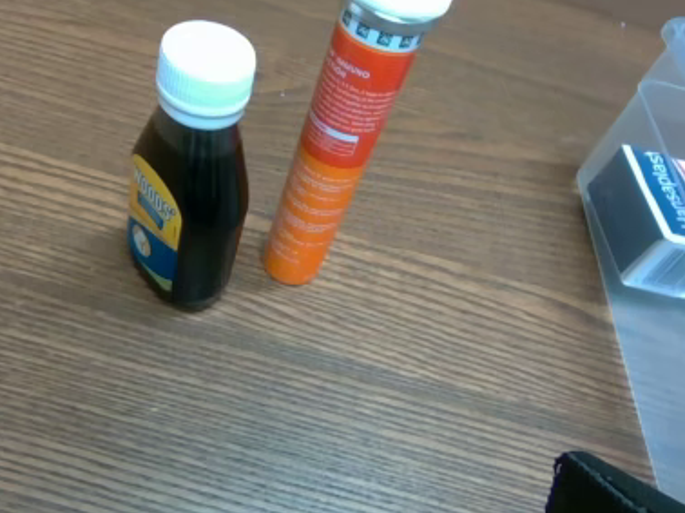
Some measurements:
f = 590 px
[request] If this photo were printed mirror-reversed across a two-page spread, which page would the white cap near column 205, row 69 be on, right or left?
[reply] Right
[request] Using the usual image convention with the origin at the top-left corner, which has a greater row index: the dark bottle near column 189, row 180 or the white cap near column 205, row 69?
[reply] The dark bottle
